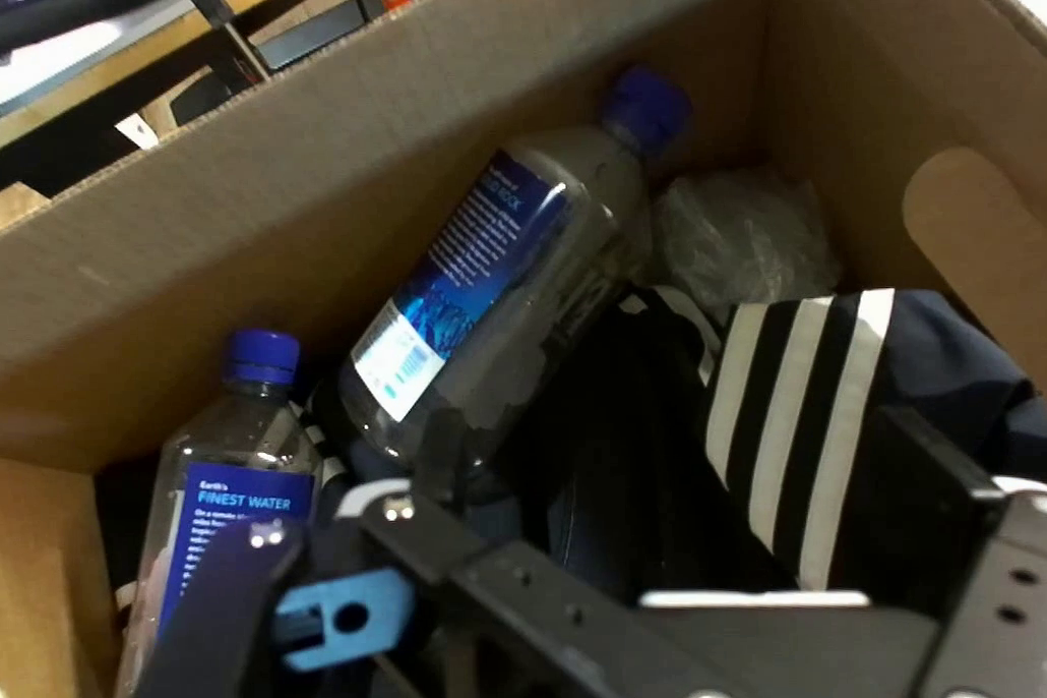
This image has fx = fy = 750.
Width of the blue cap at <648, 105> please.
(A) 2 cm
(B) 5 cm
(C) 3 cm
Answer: C
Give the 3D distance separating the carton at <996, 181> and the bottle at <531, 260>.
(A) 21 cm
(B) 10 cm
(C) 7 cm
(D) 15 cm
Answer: D
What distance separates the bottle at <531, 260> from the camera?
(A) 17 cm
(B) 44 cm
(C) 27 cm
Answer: C
